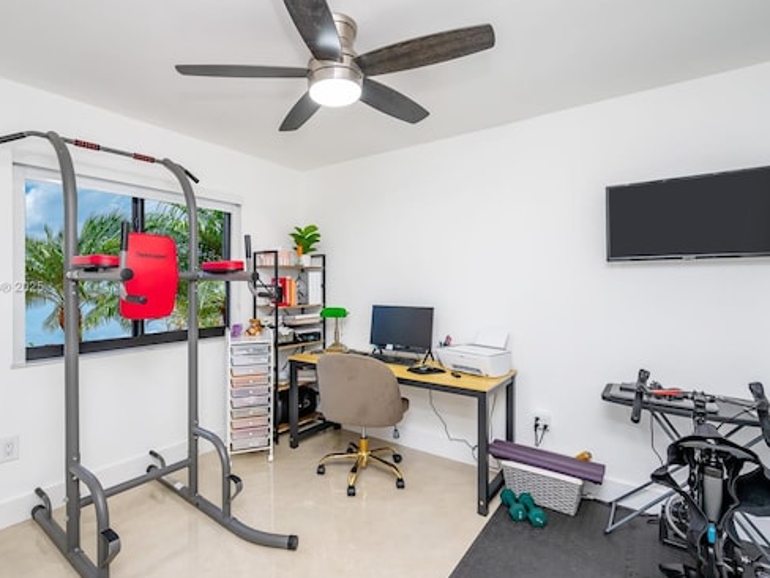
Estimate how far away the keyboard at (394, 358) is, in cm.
317.9
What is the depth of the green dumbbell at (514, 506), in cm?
236.3
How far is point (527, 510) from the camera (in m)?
2.307
